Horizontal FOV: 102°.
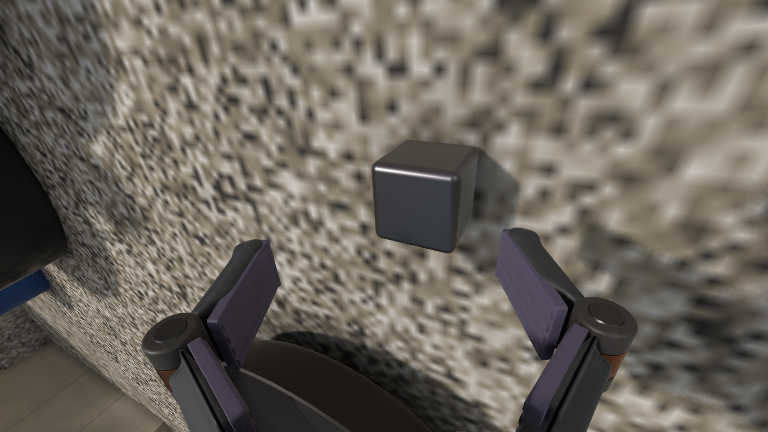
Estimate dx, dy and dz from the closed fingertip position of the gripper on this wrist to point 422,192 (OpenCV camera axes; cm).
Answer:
(1.9, -3.0, 2.5)

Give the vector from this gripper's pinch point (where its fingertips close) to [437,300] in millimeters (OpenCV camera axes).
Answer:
(44, 54, 126)

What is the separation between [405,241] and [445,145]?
0.062 m

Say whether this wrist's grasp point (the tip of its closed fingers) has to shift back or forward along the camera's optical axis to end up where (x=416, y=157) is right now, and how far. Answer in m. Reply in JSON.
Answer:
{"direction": "forward", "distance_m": 0.034}

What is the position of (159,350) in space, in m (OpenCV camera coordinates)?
(-0.060, 0.036, 0.083)

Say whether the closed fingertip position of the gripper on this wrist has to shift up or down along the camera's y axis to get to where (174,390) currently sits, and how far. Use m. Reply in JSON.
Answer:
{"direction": "down", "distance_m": 0.029}

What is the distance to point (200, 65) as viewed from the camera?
0.829 feet

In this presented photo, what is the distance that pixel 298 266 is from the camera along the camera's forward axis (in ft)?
1.072

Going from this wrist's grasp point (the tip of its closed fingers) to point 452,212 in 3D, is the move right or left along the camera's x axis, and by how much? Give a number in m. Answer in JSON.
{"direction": "right", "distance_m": 0.034}

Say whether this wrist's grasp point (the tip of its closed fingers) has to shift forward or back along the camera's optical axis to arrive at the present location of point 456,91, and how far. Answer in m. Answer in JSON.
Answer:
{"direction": "forward", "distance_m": 0.042}

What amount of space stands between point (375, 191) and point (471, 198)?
0.201 ft

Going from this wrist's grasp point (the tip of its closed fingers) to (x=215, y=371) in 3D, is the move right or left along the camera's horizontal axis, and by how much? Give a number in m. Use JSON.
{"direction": "left", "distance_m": 0.043}

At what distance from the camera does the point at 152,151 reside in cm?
34.4

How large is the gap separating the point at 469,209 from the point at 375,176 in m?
0.064

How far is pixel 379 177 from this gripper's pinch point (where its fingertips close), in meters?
0.050

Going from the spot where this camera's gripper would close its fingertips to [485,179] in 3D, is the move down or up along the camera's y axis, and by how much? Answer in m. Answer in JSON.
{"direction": "up", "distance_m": 0.040}

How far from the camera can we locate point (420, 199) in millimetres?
163

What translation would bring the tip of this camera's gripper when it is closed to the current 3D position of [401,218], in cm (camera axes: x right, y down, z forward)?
(0.9, -1.6, 3.9)

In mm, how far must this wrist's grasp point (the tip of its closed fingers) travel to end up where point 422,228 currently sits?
42

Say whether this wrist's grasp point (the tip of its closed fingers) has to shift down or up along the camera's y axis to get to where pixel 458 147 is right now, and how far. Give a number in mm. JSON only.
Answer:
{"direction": "up", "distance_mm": 58}
